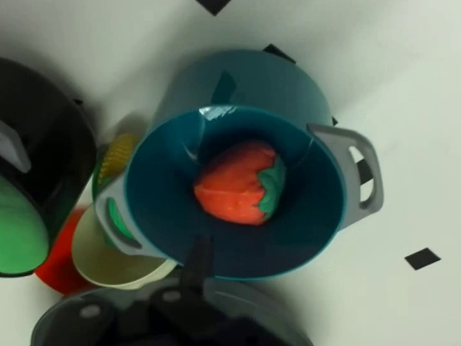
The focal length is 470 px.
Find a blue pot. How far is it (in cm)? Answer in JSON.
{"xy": [243, 95], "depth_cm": 21.9}
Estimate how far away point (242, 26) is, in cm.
26.6
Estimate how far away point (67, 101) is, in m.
0.281
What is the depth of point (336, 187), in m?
0.248
